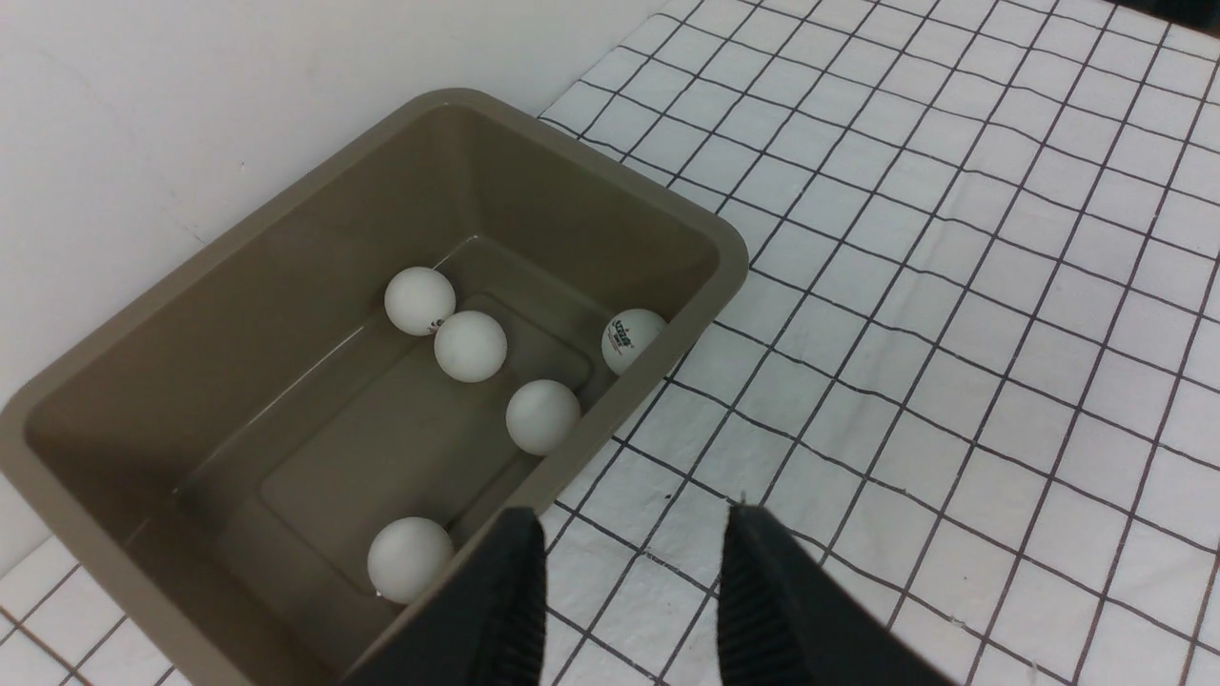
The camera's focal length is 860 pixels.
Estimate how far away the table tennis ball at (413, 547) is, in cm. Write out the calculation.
Physical size ≈ 4.1 cm
Edge pixels: (376, 589), (435, 524)
Apparent size = √((435 - 376)² + (589 - 524)²) = 88 px
Distance = focal length × physical size / apparent size = 860 × 4.1 / 88 = 40.1 cm
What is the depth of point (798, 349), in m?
0.50
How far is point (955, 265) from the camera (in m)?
0.53
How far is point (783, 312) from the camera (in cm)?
51.4
